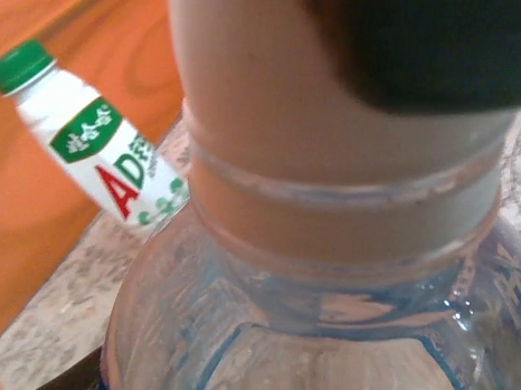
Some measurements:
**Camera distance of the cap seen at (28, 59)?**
The cap seen at (28, 59) lies at roughly 27.5 centimetres from the camera.

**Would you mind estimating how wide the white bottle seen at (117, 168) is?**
For the white bottle seen at (117, 168), the width is 5.3 centimetres.

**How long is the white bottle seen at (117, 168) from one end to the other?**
At its longest, the white bottle seen at (117, 168) measures roughly 15.0 centimetres.

